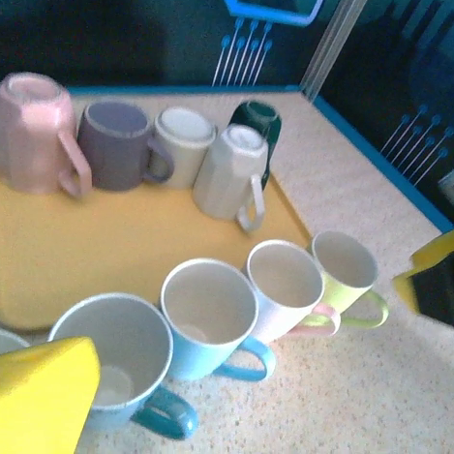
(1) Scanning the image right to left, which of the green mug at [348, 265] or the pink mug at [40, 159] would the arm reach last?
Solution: the pink mug
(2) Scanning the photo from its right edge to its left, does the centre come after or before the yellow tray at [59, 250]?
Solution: before
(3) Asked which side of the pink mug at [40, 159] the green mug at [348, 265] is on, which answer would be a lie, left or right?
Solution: left
